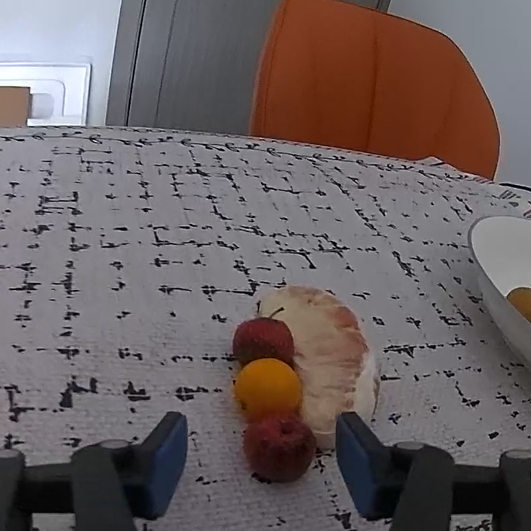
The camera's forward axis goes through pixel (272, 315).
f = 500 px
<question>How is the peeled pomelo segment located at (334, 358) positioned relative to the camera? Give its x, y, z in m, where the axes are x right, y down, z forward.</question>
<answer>[0.030, 0.023, 0.210]</answer>
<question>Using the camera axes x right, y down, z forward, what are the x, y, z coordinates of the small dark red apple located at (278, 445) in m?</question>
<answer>[0.005, 0.048, 0.164]</answer>
